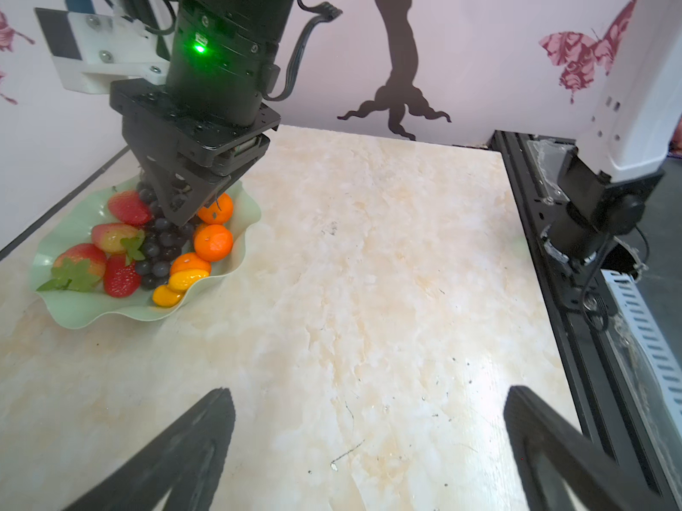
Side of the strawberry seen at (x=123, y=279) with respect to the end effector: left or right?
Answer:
left
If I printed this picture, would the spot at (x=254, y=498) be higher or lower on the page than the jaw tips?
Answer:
lower
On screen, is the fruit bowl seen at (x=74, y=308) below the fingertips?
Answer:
no
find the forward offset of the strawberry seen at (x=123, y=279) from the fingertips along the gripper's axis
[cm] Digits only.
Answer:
21.5
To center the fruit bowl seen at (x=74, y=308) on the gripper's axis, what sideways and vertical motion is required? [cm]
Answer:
left by 28.0 and down by 9.2
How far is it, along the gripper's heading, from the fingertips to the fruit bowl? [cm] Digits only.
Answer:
16.3
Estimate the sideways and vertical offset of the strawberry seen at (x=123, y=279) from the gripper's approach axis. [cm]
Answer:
left by 27.3 and down by 9.6
